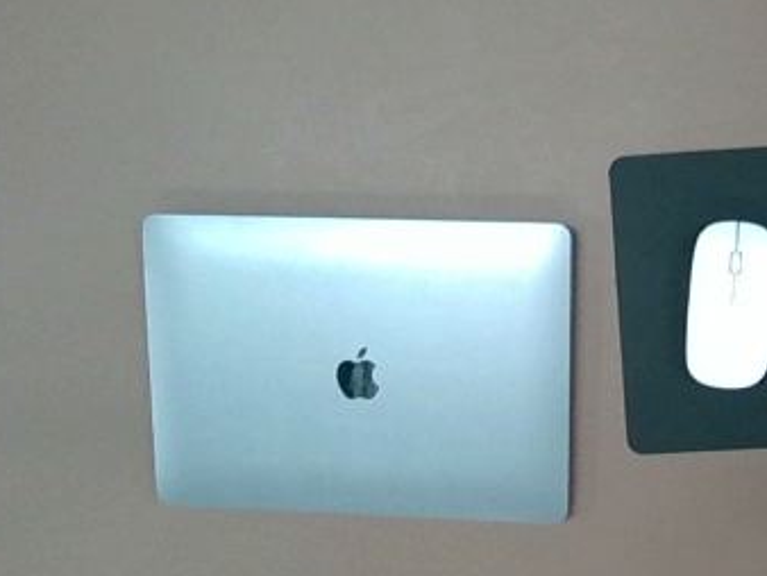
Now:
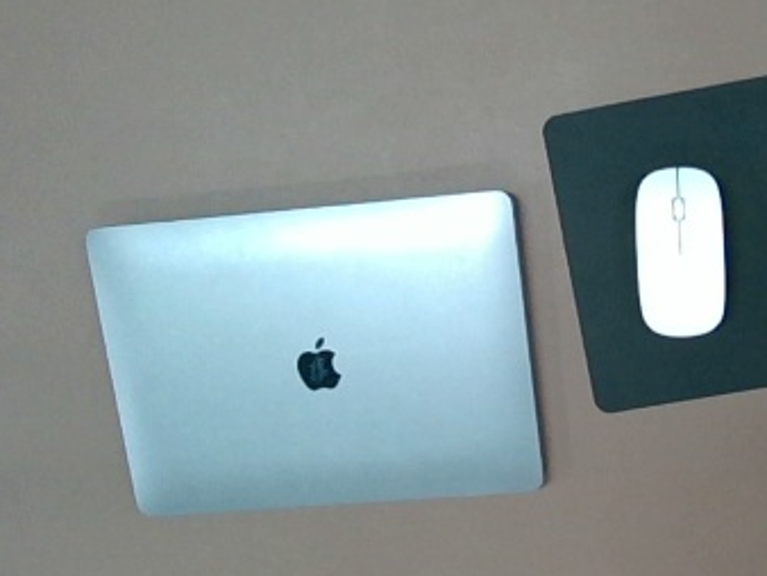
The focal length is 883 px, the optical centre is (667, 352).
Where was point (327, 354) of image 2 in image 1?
[368, 365]
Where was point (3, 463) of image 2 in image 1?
[29, 436]
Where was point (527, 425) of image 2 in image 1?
[559, 457]
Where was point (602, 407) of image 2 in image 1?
[635, 448]
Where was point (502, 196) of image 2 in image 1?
[562, 229]
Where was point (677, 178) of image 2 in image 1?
[737, 232]
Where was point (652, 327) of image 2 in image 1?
[694, 375]
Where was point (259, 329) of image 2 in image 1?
[303, 333]
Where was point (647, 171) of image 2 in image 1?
[708, 222]
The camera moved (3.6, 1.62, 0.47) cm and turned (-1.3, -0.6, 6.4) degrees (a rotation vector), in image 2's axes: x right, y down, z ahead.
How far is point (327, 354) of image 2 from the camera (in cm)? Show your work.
In image 1: (368, 365)
Lens distortion: small
Without the rotation = (368, 365) rotated by (1.3, 0.6, -6.4) degrees = (381, 378)
Shift in x = 381 - 327 = 54 px
Pixels from centre = 381 - 667 = -286 px
Depth = (focal length · move right - pixels from centre · move ahead) / shift = (883 · 3.6 - (-286) · 0.47) / 54 = (3178.8 - (-134.42)) / 54 = 3313.22 / 54 = 61.4 cm
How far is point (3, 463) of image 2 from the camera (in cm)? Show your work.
In image 1: (29, 436)
Lens distortion: too large to triangulate
Depth by eye ≈ 64.7 cm
